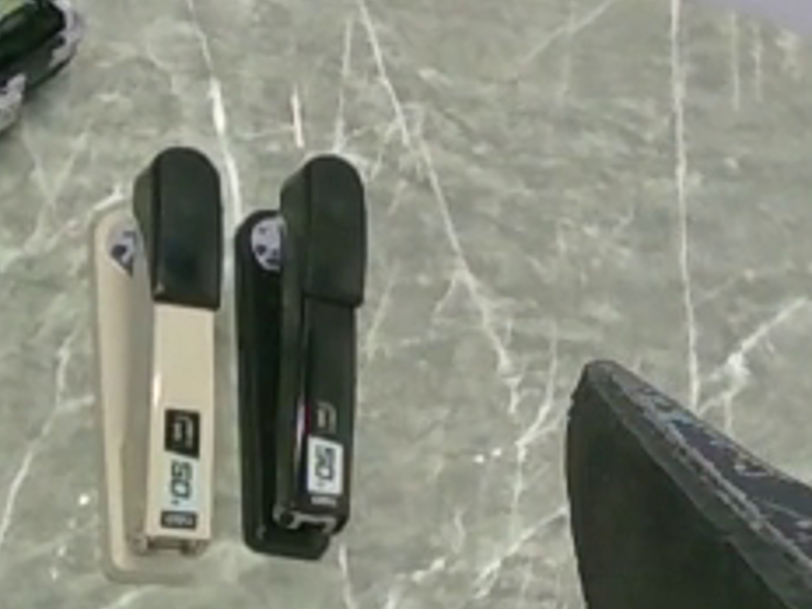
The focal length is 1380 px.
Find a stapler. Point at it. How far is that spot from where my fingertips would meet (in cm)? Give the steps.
Where the fingertips would meet: at (245, 381), depth ≈ 14.9 cm
Stapler: at (299, 253), depth ≈ 52.3 cm
Ahead = object depth - fingertip depth = 52.3 - 14.9 = 37.4 cm
Right of the fingertips ≈ 0.6 cm
Down from the fingertips ≈ -0.4 cm
Total distance = sqrt(ahead^2 + right^2 + down^2) = sqrt(37.4^2 + 0.6^2 + (-0.4)^2) = 37.4 cm
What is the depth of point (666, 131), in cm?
75.8
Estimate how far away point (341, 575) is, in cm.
50.8
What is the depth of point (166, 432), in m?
0.461
